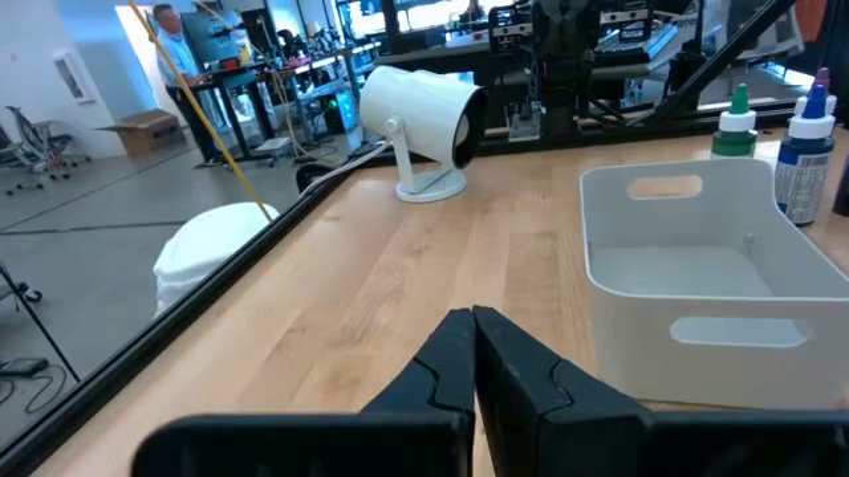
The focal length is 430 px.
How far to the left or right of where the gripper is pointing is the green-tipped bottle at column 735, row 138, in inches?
11.4 right
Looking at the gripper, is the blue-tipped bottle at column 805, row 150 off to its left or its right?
right
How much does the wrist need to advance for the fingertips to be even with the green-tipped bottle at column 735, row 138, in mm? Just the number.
330
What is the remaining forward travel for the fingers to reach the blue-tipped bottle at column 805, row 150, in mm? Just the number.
274
